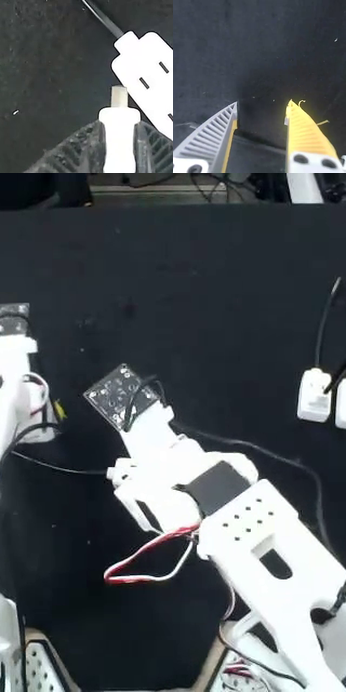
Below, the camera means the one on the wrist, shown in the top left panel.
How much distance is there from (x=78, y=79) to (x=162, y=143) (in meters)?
0.079

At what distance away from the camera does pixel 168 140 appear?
0.112m

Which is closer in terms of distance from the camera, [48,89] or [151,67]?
[151,67]

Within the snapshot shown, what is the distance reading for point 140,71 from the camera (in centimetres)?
15.9

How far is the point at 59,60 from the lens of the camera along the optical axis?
182mm

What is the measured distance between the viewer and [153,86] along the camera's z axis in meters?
0.158

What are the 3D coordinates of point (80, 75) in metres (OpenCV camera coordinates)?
(-0.003, -0.006, 0.181)

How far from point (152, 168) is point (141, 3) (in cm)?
10.1

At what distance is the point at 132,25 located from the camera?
0.176m

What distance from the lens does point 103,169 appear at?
124mm

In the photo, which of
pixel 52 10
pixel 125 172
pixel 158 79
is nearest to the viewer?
pixel 125 172

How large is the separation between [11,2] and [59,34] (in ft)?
0.096

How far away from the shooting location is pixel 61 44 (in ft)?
0.596

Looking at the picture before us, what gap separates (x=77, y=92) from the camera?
0.594ft

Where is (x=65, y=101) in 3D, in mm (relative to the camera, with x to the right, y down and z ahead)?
(-11, 8, 182)

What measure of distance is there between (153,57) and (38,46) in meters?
0.061

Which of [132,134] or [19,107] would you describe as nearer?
[132,134]

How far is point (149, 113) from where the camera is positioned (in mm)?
160

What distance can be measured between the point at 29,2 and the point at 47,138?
71 mm

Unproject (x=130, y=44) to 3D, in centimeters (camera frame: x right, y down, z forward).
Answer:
(2.1, -2.0, 16.3)

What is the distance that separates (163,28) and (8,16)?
8.0cm

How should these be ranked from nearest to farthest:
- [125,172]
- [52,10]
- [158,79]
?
[125,172], [158,79], [52,10]

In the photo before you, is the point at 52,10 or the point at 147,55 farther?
the point at 52,10
